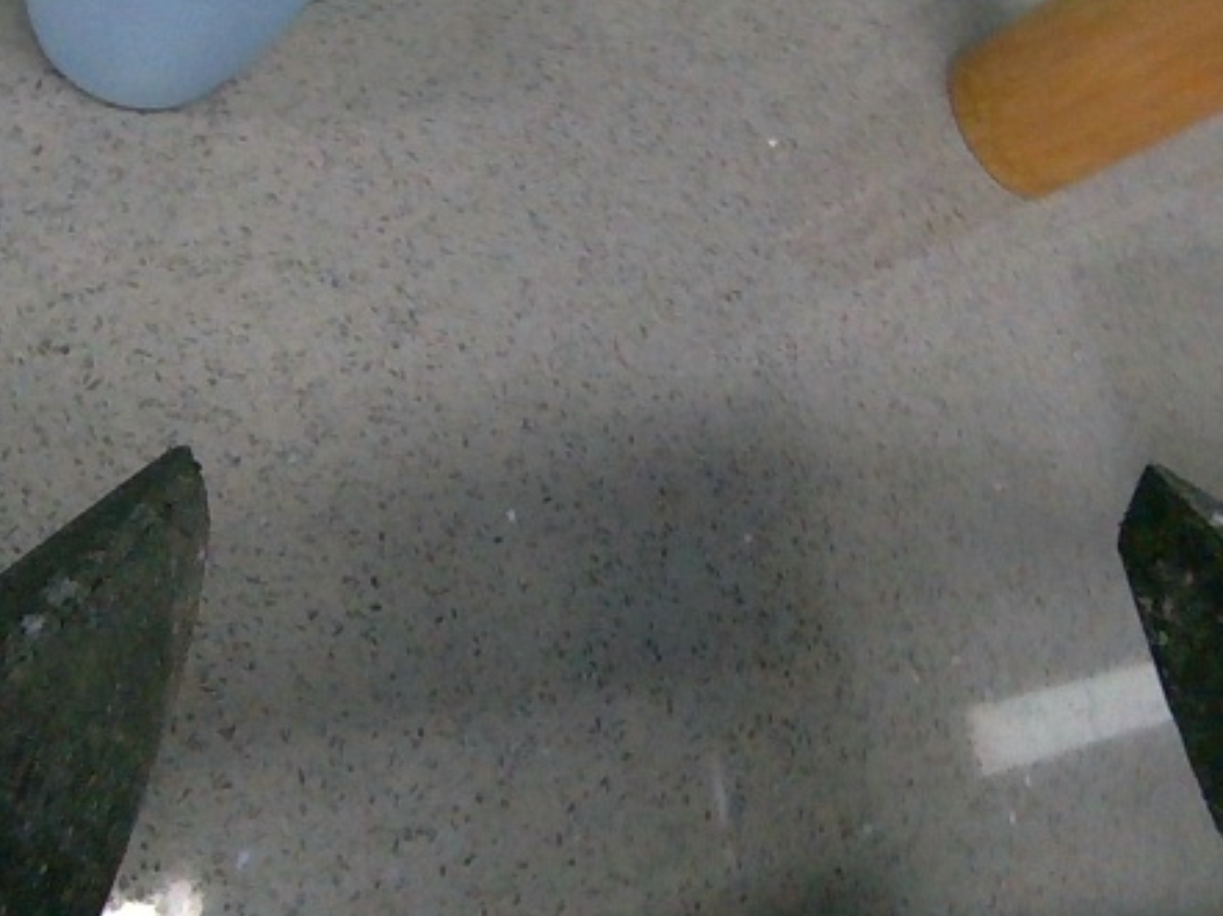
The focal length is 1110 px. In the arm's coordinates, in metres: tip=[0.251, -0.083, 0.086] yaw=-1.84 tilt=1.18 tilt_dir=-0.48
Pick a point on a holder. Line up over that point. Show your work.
Holder: at (1138, 42)
Where the gripper would land: (183, 819)
Gap right in the picture ≈ 0.282 m
Gap up in the picture ≈ 0.286 m
Picture right, in the arm's axes = (cos(yaw), sin(yaw)) = (cos(-1.84), sin(-1.84)) = (-0.266, -0.964)
Picture up, in the arm's axes = (-sin(yaw), cos(yaw)) = (0.964, -0.266)
Move = gap right · picture right + gap up · picture up = 0.282 · (-0.266, -0.964) + 0.286 · (0.964, -0.266) = (0.201, -0.348) m
New position = tip + move = (0.251, -0.083) + (0.201, -0.348) = (0.452, -0.431) m
Length of the move = √(0.201² + (-0.348)²) = 0.402 m
Already lined up (within 0.02 m)? 0.402 ≥ 0.02, so no
